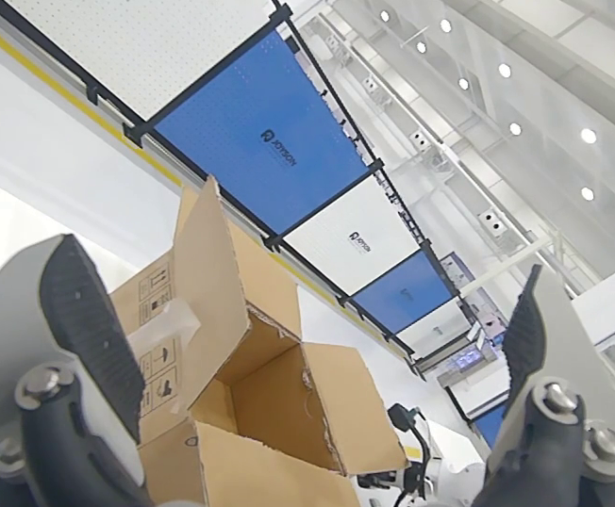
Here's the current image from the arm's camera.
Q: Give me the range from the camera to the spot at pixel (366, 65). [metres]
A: roughly 9.45 meters
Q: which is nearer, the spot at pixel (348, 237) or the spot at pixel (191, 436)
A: the spot at pixel (191, 436)
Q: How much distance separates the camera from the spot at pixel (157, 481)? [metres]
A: roughly 0.40 meters
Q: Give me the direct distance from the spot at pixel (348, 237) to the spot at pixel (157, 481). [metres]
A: roughly 3.76 meters
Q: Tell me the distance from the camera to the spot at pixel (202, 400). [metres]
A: roughly 0.71 meters
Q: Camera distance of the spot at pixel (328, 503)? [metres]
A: roughly 0.50 meters
